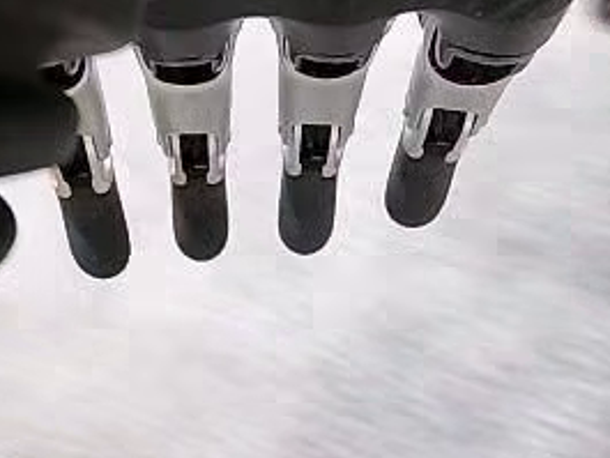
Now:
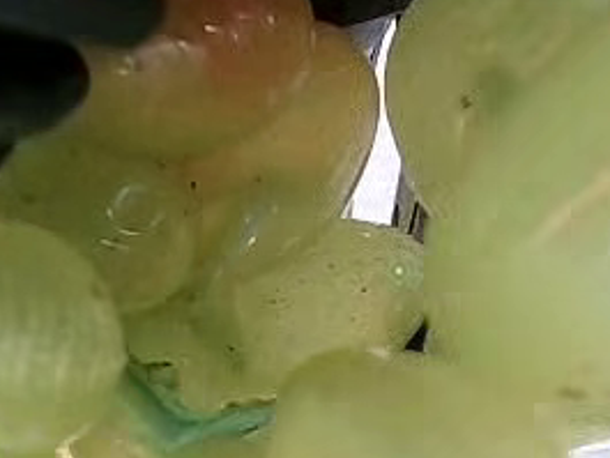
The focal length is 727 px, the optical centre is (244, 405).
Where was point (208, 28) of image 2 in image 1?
out of view
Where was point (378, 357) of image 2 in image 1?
out of view
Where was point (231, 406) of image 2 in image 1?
out of view
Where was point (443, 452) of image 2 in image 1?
out of view
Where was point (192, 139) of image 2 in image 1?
out of view
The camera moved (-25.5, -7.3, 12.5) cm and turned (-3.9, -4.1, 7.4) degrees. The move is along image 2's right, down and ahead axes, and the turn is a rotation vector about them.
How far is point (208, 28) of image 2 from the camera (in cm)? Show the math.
Same point in image 1: out of view, so can't triangulate
Depth by eye ≈ 6.9 cm
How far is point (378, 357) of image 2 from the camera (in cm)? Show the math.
Same point in image 1: out of view, so can't triangulate
Depth by eye ≈ 7.1 cm
